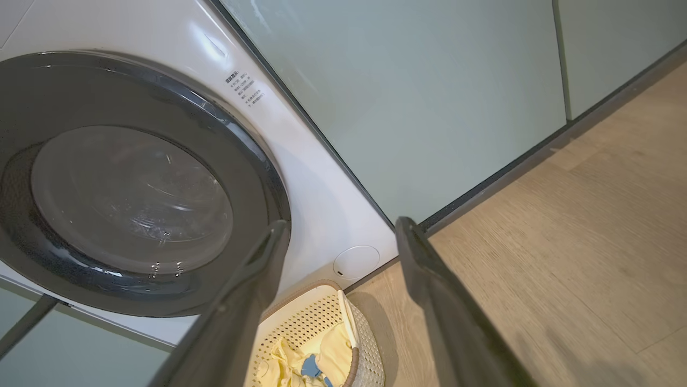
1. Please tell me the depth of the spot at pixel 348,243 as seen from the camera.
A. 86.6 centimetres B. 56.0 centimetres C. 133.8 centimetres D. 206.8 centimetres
B
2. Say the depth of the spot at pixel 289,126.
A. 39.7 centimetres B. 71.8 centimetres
A
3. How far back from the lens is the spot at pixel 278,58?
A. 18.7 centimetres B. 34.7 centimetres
B
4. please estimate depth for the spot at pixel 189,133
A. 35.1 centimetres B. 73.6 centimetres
A
